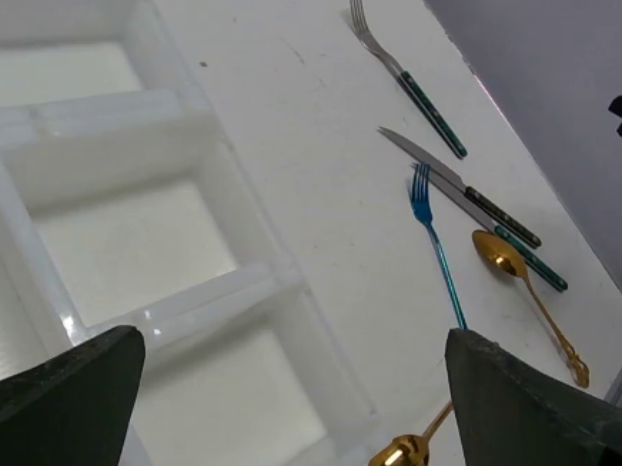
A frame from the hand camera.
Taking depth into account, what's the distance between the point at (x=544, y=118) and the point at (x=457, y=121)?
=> 7.2 in or so.
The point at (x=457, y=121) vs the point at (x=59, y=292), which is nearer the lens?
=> the point at (x=59, y=292)
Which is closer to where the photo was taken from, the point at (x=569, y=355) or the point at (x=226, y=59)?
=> The point at (x=226, y=59) sits closer.
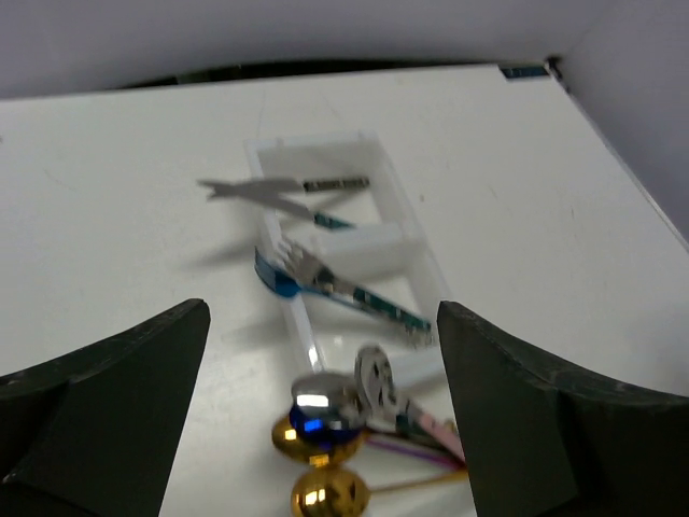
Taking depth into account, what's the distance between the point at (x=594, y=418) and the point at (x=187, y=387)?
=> 4.4 in or so.
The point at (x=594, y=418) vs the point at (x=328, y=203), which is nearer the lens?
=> the point at (x=594, y=418)
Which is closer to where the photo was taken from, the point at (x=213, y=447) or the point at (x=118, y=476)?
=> The point at (x=118, y=476) sits closer.
